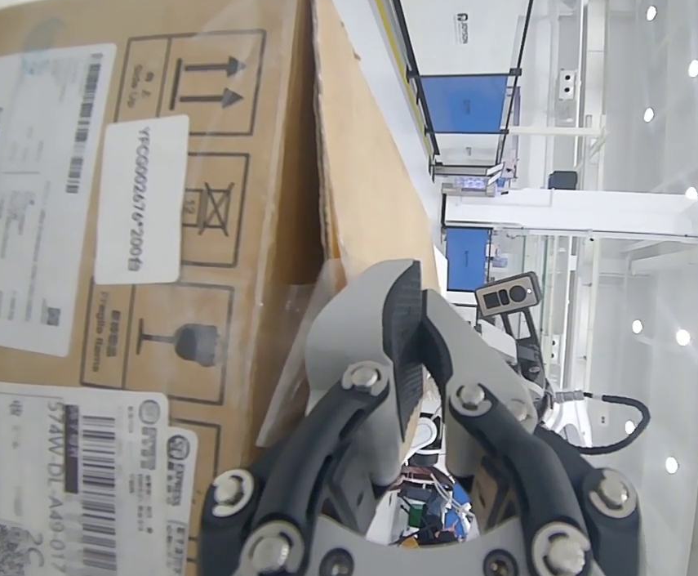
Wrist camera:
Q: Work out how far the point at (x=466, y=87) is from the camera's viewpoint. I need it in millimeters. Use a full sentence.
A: In camera coordinates, the point at (x=466, y=87) has a depth of 3863 mm.
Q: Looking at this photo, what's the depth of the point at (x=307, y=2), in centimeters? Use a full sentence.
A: The point at (x=307, y=2) is at a depth of 11.7 cm.
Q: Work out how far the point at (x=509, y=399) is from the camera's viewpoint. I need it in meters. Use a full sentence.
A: Looking through the camera, the point at (x=509, y=399) is about 0.085 m away.
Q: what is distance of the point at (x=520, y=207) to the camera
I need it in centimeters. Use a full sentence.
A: Relative to the camera, the point at (x=520, y=207) sits at a depth of 544.3 cm.
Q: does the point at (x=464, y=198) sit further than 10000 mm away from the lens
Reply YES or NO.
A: NO.
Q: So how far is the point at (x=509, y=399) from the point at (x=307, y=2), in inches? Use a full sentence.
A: The vector from the point at (x=509, y=399) to the point at (x=307, y=2) has a length of 4.9 in.
